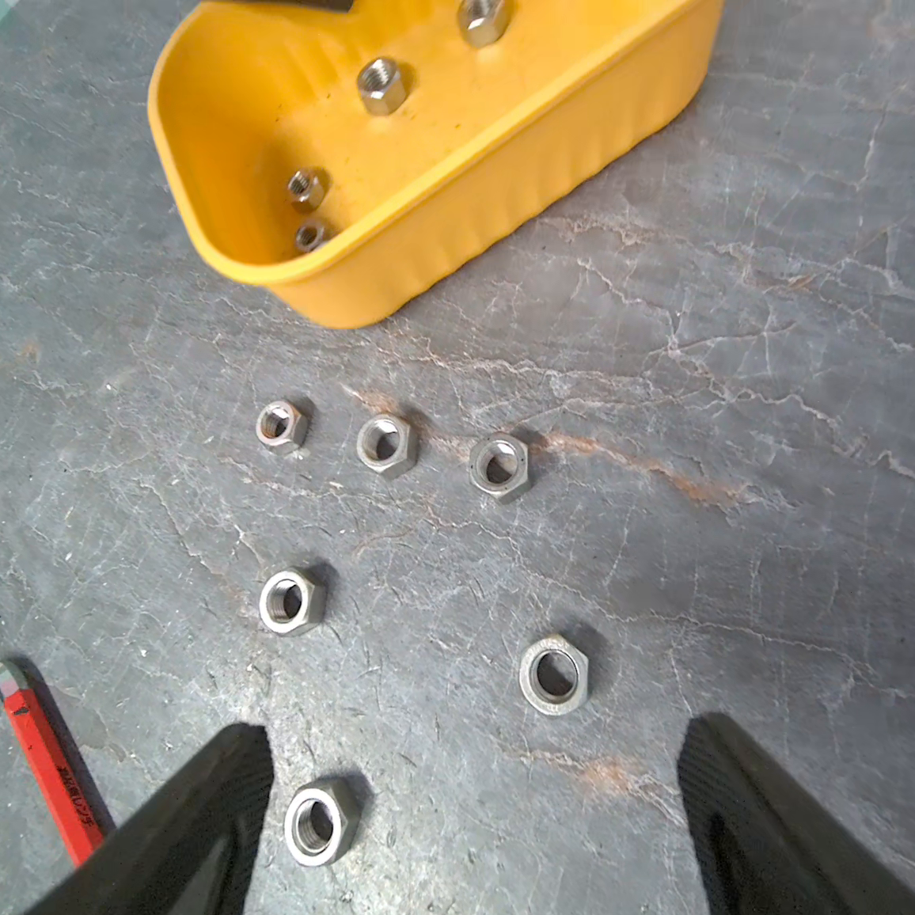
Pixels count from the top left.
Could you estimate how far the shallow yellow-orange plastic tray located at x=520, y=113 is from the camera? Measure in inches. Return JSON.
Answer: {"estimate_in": 8}
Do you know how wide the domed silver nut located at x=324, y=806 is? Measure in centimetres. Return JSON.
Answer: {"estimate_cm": 3}
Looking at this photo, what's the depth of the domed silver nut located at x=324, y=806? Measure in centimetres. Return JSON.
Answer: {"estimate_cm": 20}
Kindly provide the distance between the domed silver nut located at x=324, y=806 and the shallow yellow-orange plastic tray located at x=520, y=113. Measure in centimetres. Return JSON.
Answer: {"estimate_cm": 25}
